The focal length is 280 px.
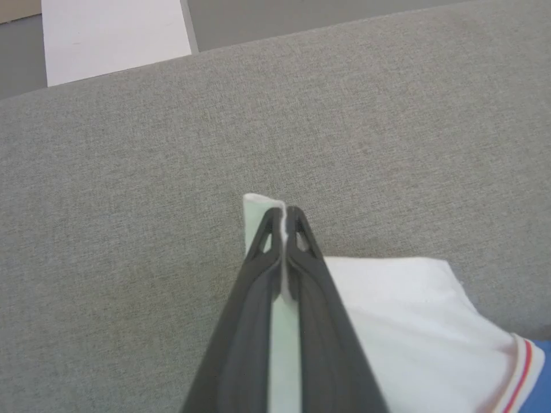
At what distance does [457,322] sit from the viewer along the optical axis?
0.456 ft

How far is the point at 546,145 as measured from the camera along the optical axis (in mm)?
158

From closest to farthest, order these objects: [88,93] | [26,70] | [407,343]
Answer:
[407,343], [88,93], [26,70]

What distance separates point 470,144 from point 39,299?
0.801 ft

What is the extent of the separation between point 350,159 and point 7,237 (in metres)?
0.189

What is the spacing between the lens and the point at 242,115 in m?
0.157

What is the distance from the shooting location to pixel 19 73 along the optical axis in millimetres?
491

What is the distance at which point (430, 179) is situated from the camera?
0.499 feet

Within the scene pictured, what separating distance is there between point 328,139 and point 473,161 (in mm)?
81

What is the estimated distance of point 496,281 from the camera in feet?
0.477

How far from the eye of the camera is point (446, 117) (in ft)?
0.520

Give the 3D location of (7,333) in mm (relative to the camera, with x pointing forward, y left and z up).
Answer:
(138, 137, -65)

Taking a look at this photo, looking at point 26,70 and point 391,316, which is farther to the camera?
point 26,70

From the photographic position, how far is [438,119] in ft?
0.519

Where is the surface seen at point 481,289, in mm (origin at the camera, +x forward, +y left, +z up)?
(144, -105, -43)

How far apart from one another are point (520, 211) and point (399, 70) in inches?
4.07

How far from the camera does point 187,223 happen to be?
146 millimetres

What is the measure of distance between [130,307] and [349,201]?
0.123 m

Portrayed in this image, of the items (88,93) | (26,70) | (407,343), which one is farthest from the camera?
(26,70)

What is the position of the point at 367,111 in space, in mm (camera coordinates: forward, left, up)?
(158, -52, 54)

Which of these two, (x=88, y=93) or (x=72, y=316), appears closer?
(x=72, y=316)

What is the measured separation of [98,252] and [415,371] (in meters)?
0.168

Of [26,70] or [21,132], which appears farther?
[26,70]
